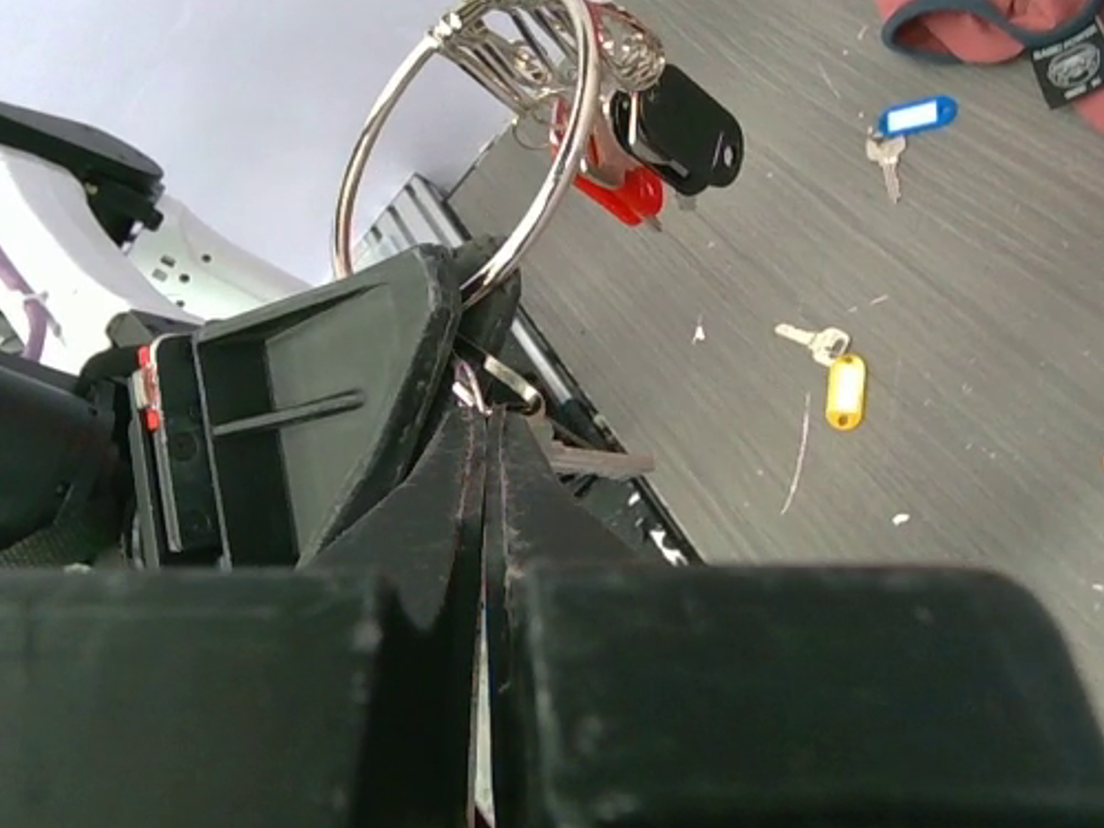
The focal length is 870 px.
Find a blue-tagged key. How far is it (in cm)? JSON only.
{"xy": [926, 113], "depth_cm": 56.6}
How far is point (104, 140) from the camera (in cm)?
51.5
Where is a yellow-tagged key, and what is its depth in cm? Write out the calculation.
Pixel: (848, 367)
Edge pixels: (845, 356), (845, 429)
Size in the image = 429 - 356 = 73 px
True size ≈ 4.6 cm
Distance from the camera = focal length · true size / size in the image = 870 · 4.6 / 73 = 54.8 cm
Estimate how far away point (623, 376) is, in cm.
66.9
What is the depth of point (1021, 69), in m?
0.54
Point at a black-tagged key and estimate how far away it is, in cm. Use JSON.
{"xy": [685, 140], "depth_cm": 24.5}
